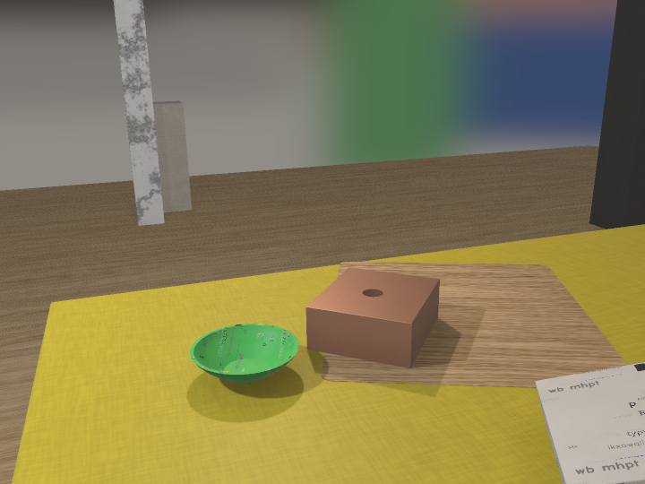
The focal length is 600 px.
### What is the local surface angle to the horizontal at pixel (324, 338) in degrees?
90

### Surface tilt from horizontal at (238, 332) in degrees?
50

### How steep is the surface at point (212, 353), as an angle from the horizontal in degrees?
40

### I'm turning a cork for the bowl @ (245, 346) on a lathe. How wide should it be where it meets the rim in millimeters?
102

